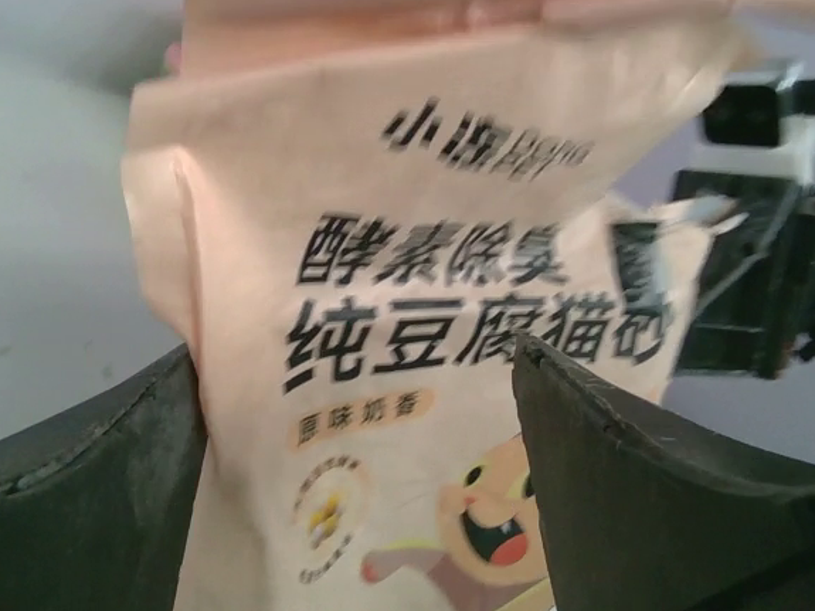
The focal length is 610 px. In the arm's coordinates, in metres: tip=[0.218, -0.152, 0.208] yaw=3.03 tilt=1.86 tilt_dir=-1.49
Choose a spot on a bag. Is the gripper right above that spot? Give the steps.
Bag: pixel (403, 121)
Going straight down, the gripper lands at: (348, 371)
Error right in the picture ≈ -0.023 m, ignoring height (the point only appears right of the landing spot because of the viewpoint)
Error up in the picture ≈ 0.004 m
Picture right, in the arm's axes = (cos(yaw), sin(yaw)) = (cos(3.03), sin(3.03)) = (-0.994, 0.111)
Picture up, in the arm's axes = (-sin(yaw), cos(yaw)) = (-0.111, -0.994)
Move = error right × picture right + error up × picture up = -0.023 × (-0.994, 0.111) + 0.004 × (-0.111, -0.994) = (0.022, -0.007) m
Target = tip + move = (0.218, -0.152) + (0.022, -0.007) = (0.240, -0.159) m
Length of the move = √(0.022² + (-0.007)²) = 0.023 m
Lined up (within 0.02 m)? 0.023 ≥ 0.02, so no
